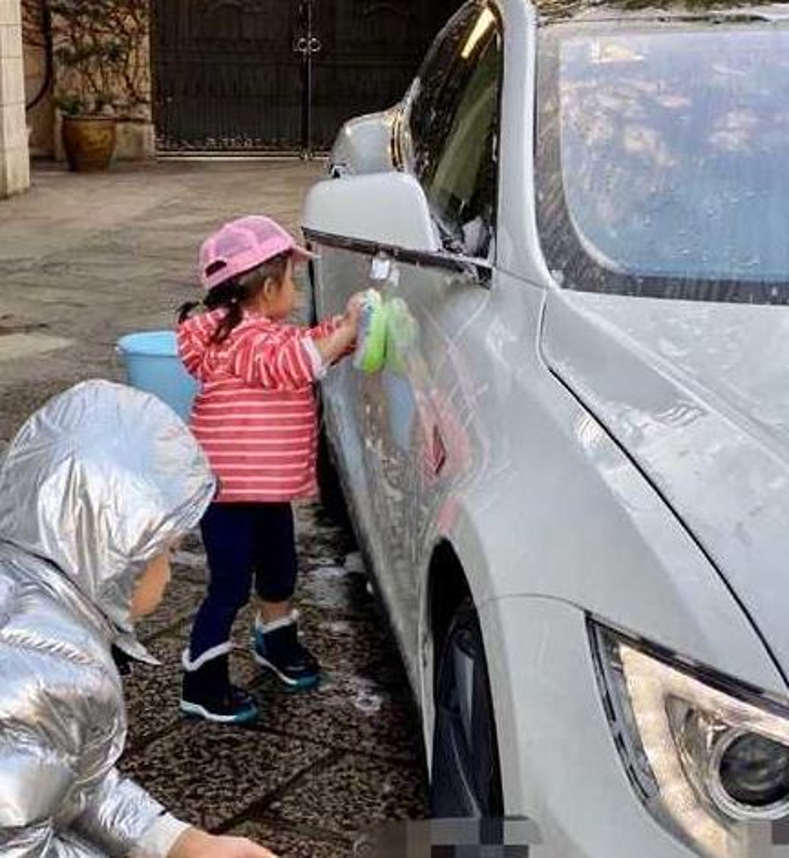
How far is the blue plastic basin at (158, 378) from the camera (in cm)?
517.2
